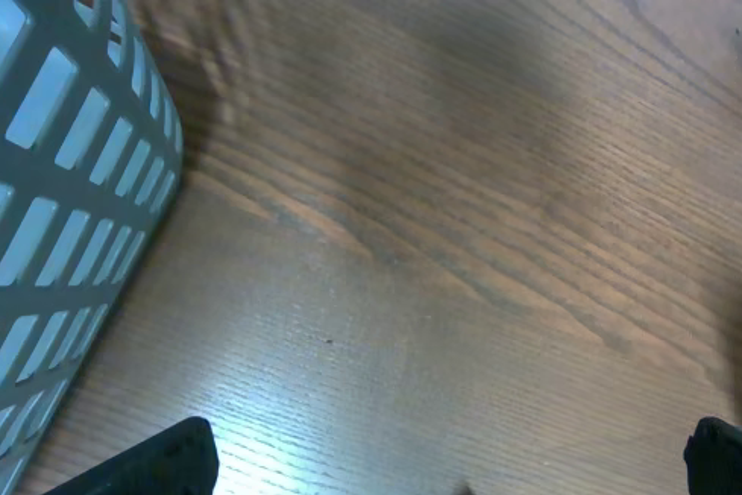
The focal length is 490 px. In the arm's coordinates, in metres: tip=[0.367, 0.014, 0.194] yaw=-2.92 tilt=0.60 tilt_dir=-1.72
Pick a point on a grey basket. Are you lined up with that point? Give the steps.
Grey basket: pixel (70, 137)
Going straight down, the gripper lands at: (362, 361)
Offset right in the picture ≈ -0.093 m
Offset up in the picture ≈ 0.074 m
Picture right, in the arm's axes = (cos(yaw), sin(yaw)) = (cos(-2.92), sin(-2.92)) = (-0.976, -0.220)
Picture up, in the arm's axes = (-sin(yaw), cos(yaw)) = (0.220, -0.976)
Move = offset right × picture right + offset up × picture up = -0.093 × (-0.976, -0.220) + 0.074 × (0.220, -0.976) = (0.107, -0.052) m
New position = tip + move = (0.367, 0.014) + (0.107, -0.052) = (0.474, -0.038) m
Distance to move = √(0.107² + (-0.052)²) = 0.119 m
Lined up (within 0.02 m)? 0.119 ≥ 0.02, so no
